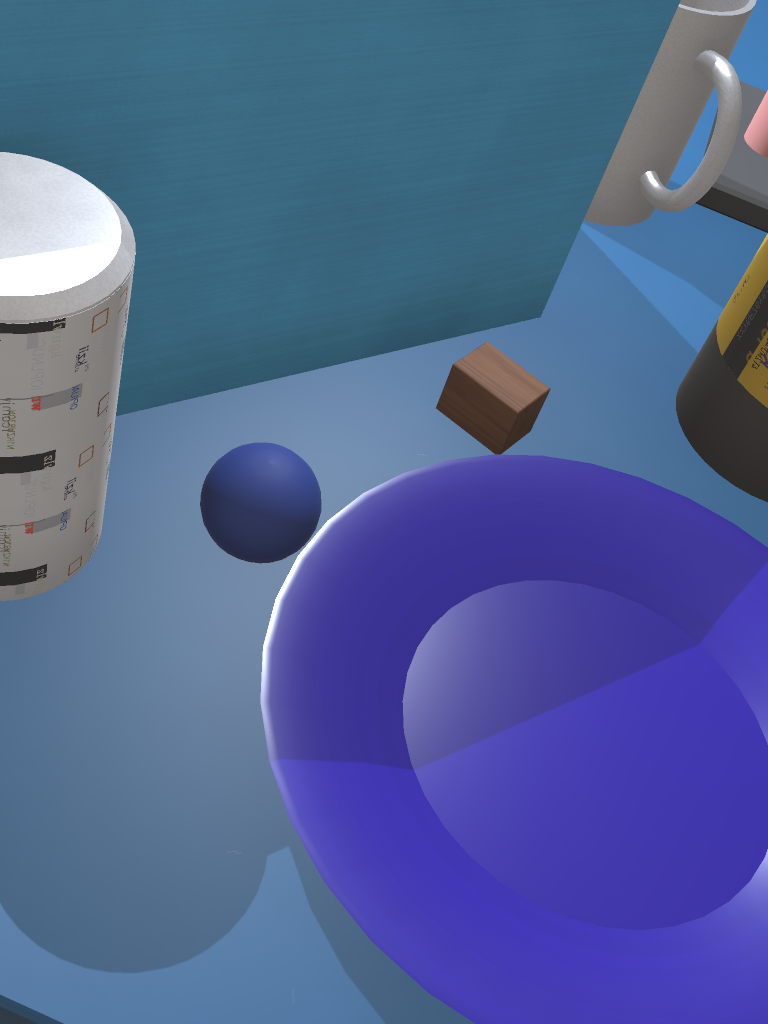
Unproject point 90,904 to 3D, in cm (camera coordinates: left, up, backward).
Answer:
(7.8, -10.4, -33.1)

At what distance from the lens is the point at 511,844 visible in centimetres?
37.0

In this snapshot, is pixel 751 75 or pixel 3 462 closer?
pixel 3 462

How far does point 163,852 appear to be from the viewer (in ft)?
1.134

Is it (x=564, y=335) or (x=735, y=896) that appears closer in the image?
(x=735, y=896)

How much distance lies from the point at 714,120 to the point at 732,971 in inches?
19.67

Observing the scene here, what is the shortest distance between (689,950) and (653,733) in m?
0.074

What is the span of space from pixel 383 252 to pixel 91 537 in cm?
15.3

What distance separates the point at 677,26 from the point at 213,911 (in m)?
0.408

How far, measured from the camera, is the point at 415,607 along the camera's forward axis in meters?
0.415

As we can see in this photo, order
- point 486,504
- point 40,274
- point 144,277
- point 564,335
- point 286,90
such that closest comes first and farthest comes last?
1. point 40,274
2. point 286,90
3. point 144,277
4. point 486,504
5. point 564,335

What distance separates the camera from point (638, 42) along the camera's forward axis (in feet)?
1.458

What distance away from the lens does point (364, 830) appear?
0.351m

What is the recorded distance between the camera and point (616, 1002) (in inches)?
13.25

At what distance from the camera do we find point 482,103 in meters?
0.426

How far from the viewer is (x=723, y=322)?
1.632 feet

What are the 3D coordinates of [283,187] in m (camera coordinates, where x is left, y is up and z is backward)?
(0.033, 0.106, -0.406)
